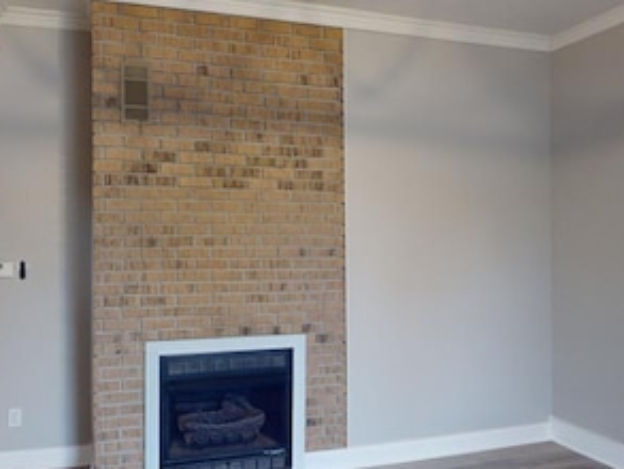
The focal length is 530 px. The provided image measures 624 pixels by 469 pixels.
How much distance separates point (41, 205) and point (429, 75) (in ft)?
8.62

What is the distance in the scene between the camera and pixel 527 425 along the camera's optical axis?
398 centimetres

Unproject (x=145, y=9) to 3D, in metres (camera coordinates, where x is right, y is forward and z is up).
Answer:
(-0.95, 2.97, 1.25)

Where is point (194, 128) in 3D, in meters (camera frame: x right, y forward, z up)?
(-0.69, 3.05, 0.60)

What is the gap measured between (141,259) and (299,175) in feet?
3.57

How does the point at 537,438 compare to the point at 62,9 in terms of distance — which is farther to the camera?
the point at 537,438

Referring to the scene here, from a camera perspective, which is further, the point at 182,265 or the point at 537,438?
the point at 537,438

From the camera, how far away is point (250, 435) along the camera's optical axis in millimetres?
3128

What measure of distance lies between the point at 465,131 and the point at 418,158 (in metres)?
0.41

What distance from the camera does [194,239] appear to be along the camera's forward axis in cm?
301

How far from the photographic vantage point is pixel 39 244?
2.99 metres

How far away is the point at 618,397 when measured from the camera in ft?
12.0

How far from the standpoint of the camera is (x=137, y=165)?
9.49ft

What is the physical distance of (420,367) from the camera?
3.66 metres

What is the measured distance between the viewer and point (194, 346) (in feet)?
9.76

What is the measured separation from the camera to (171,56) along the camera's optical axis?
9.91ft

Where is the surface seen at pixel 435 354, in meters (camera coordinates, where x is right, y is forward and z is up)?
(0.78, 3.71, -0.81)

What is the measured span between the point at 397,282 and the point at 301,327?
29.1 inches

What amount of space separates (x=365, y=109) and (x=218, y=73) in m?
0.99

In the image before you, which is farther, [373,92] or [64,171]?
[373,92]

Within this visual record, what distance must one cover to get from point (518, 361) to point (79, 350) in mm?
2979
